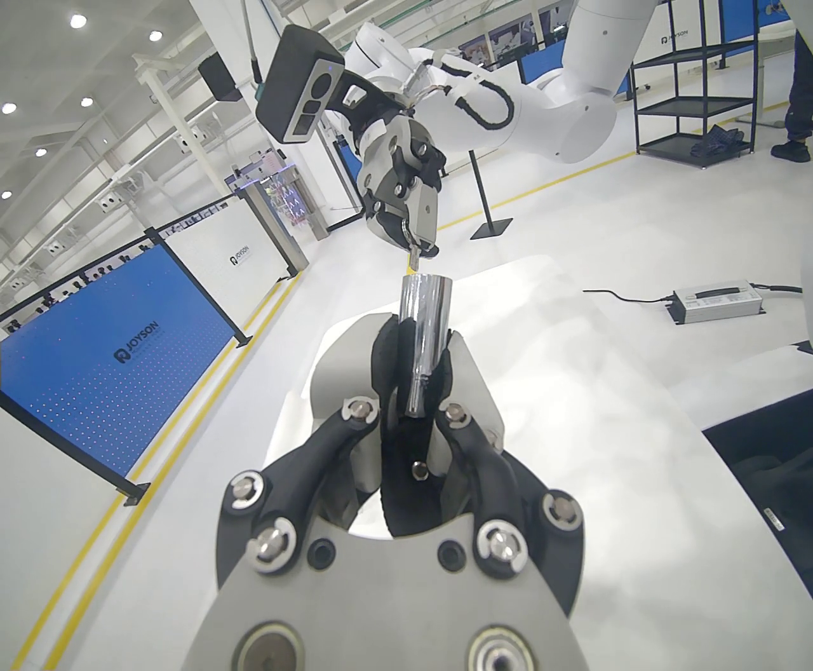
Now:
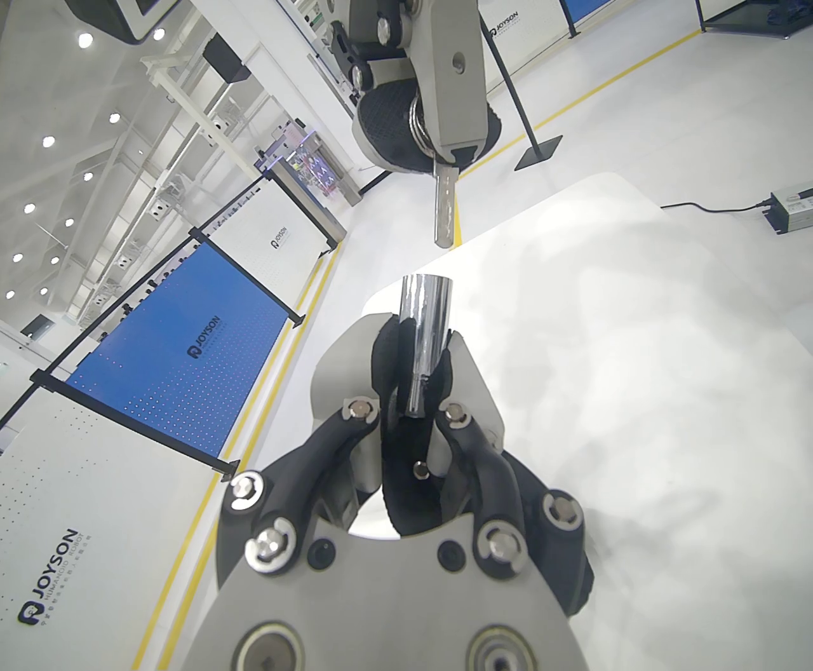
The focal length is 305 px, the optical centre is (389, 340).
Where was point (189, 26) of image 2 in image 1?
[190, 38]
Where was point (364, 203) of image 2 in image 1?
[331, 240]
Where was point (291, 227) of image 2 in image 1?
[253, 248]
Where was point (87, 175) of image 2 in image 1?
[41, 151]
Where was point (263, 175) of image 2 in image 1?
[234, 193]
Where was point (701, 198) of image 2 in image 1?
[617, 288]
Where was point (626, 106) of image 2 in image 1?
[566, 204]
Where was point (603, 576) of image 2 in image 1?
hidden
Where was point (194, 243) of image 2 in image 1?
[146, 243]
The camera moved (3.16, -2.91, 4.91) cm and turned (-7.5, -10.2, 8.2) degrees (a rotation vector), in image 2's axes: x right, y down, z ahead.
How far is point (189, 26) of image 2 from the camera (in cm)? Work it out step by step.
In image 1: (190, 38)
Lens distortion: too large to triangulate
Depth by eye ≈ 388.0 cm
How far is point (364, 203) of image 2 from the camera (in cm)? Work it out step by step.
In image 1: (331, 240)
Lens distortion: small
Corrected for the turn = (331, 240) rotated by (7.5, 10.2, -8.2) degrees = (367, 202)
Parallax in x = 367 - 364 = 3 px, too small to triangulate
Depth by eye ≈ 459.3 cm
